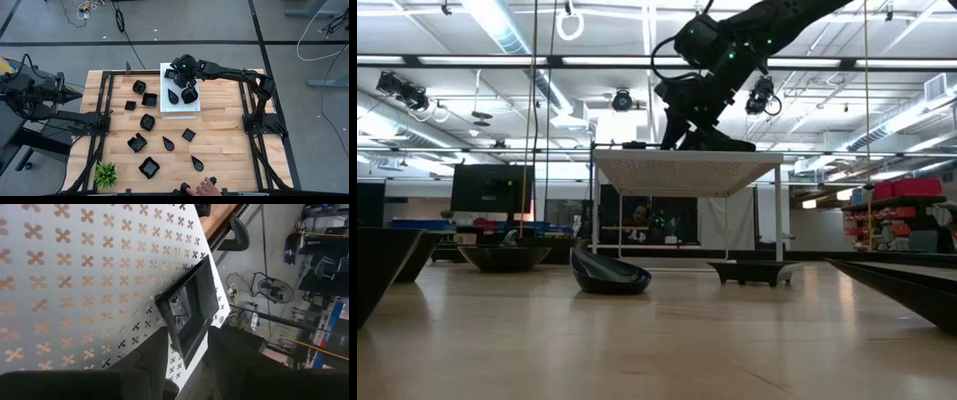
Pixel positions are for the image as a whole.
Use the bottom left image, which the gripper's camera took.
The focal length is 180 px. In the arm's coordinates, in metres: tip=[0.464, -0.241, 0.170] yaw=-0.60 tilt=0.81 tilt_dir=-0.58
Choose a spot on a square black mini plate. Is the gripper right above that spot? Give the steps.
Square black mini plate: pixel (187, 321)
Spot straight below the gripper: (147, 314)
Offset right in the image ≈ 0.035 m
Offset up in the image ≈ -0.015 m
Image right, in the arm's axes = (cos(yaw), sin(yaw)) = (cos(-0.60), sin(-0.60)) = (0.825, -0.565)
Image up, in the arm's axes = (-sin(yaw), cos(yaw)) = (0.565, 0.825)
Move = offset right × image right + offset up × image up = 0.035 × (0.825, -0.565) + (-0.015) × (0.565, 0.825) = (0.020, -0.032) m
Target = tip + move = (0.464, -0.241) + (0.020, -0.032) = (0.484, -0.273) m
Distance to move = √(0.020² + (-0.032)²) = 0.038 m
Lined up (within 0.02 m)? 0.038 ≥ 0.02, so no
